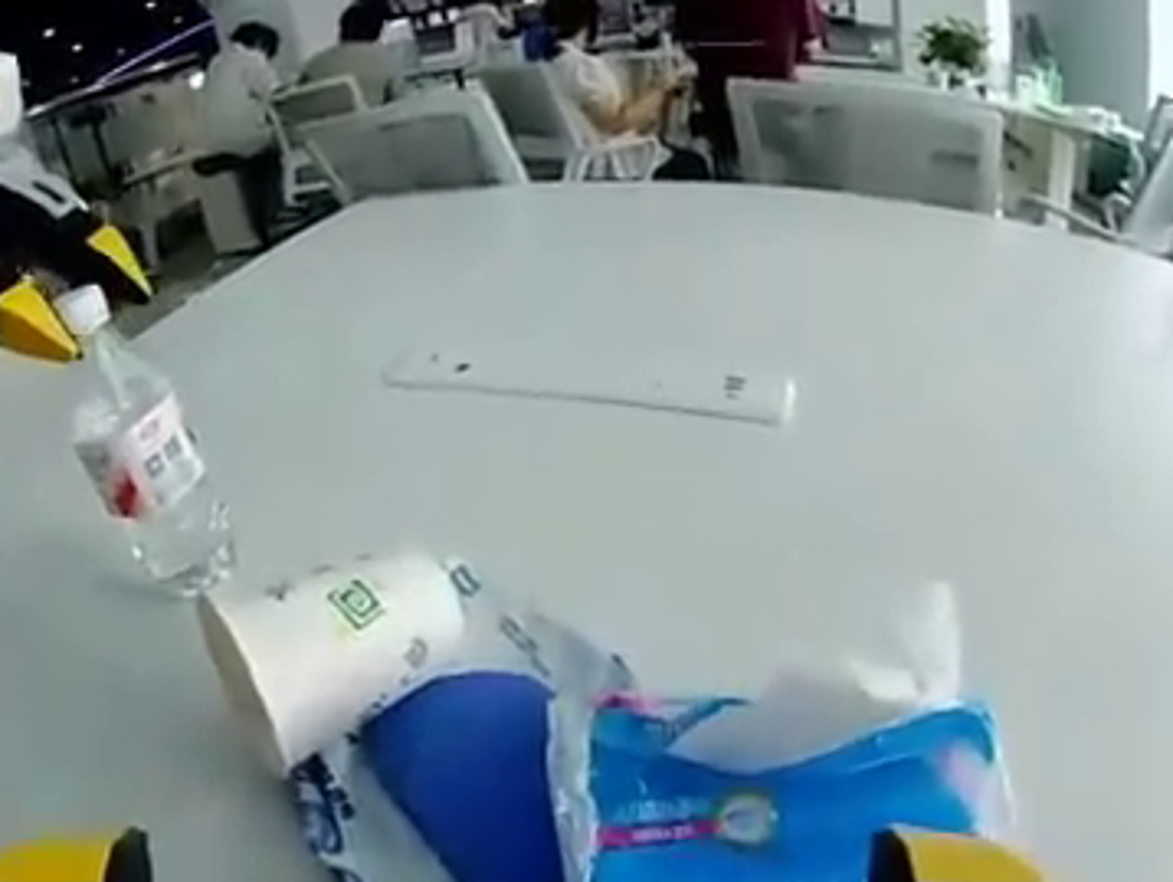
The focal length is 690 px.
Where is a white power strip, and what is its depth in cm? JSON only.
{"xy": [512, 372], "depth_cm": 50.1}
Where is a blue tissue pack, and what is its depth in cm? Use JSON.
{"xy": [709, 863], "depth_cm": 16.5}
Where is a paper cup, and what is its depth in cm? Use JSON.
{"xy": [316, 650], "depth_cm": 22.1}
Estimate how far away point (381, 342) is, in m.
0.586
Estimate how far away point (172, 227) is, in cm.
407.7
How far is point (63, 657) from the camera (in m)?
0.348
